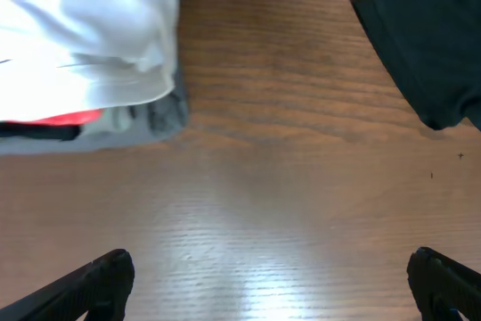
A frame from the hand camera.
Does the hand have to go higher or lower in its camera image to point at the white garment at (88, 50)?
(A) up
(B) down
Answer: A
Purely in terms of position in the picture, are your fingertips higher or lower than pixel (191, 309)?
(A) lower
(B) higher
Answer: B
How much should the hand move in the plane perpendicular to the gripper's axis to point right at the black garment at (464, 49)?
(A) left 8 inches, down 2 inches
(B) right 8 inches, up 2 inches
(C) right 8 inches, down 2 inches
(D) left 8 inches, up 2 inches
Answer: B
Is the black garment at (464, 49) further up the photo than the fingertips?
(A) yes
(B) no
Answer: A
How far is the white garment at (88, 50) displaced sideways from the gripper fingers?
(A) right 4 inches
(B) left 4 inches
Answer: B
